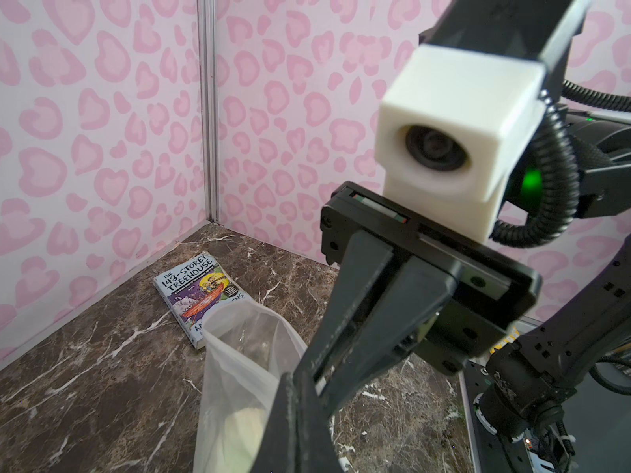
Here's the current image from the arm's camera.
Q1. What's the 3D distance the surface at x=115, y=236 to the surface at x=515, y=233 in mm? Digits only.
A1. 672

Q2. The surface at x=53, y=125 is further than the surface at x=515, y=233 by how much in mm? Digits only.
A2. 257

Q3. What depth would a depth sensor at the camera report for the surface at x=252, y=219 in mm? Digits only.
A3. 843

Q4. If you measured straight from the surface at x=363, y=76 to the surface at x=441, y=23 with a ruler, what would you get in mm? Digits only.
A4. 597

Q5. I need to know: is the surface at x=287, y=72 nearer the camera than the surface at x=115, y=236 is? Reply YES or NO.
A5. NO

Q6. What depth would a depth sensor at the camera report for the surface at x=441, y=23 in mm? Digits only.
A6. 73

